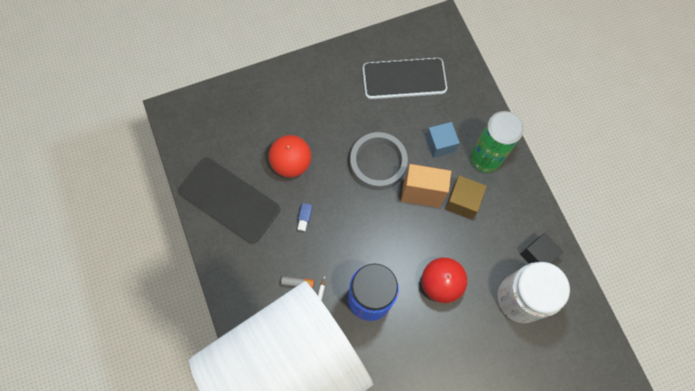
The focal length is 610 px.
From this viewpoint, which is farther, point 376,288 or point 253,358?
point 376,288

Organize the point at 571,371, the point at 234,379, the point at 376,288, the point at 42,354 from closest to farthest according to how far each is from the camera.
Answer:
the point at 234,379 < the point at 376,288 < the point at 571,371 < the point at 42,354

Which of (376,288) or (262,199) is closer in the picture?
(376,288)

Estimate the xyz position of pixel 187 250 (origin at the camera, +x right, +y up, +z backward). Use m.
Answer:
(-0.429, -0.146, -1.621)

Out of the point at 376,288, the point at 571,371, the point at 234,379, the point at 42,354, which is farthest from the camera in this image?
the point at 42,354

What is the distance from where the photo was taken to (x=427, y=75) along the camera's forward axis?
1.058 meters

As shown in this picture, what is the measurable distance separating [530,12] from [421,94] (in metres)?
1.004

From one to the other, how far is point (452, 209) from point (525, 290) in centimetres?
19.1

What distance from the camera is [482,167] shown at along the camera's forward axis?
99.0 cm

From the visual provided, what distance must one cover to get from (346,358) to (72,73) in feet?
5.419

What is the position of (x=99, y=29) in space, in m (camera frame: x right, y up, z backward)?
(-0.746, 0.501, -1.821)

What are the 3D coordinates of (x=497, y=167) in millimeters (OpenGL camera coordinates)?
(248, 45, -1000)

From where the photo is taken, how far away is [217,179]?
39.08 inches

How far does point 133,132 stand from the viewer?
67.78 inches

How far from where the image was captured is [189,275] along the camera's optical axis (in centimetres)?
160.0

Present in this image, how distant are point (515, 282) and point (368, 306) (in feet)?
0.710

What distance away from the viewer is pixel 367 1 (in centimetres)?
186.8

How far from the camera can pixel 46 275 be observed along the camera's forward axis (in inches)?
62.76

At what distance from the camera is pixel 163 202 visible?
5.446 ft

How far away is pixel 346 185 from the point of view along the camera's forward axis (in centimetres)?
100.3

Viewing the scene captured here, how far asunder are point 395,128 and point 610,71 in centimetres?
107.6

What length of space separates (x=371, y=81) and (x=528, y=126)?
0.847 metres
